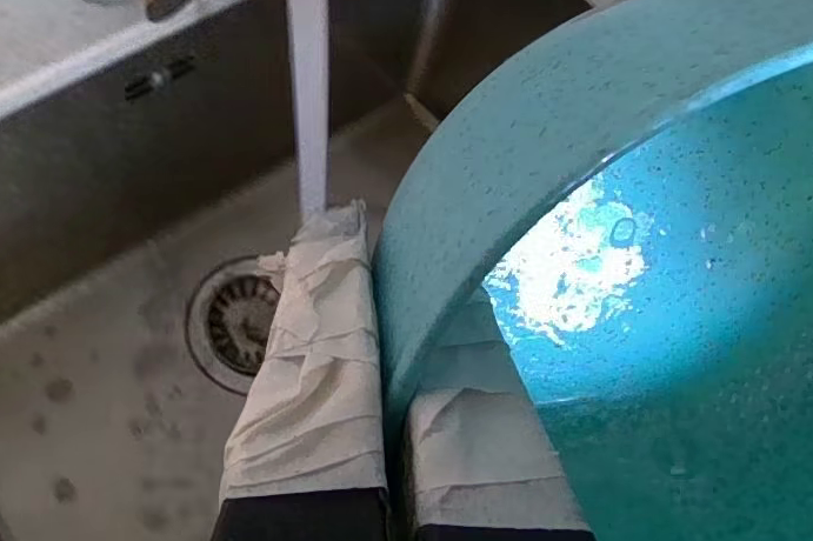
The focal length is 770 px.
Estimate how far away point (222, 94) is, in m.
0.531
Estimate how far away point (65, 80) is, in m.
0.436
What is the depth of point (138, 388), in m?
0.573
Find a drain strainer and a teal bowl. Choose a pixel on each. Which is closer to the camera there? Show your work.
Drain strainer: at (233, 302), depth ≈ 60.9 cm
Teal bowl: at (808, 355), depth ≈ 17.4 cm
Compare the depths: 17.4 < 60.9
Closer: teal bowl
